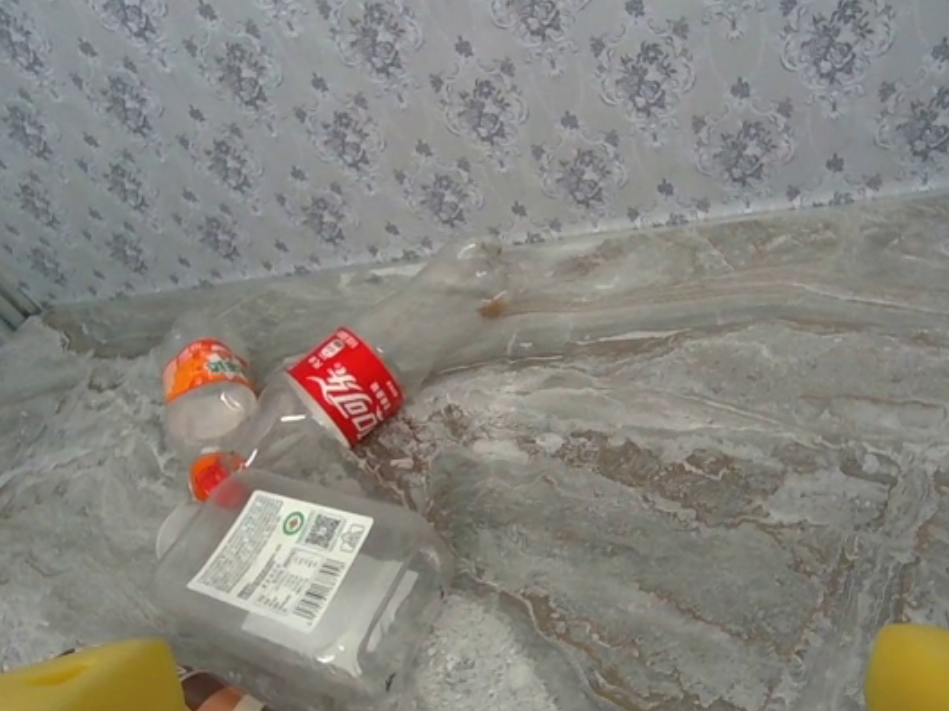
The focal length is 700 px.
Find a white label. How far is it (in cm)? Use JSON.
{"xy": [280, 566], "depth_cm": 33.8}
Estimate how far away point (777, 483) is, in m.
0.345
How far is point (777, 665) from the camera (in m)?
0.289
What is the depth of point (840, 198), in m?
0.495
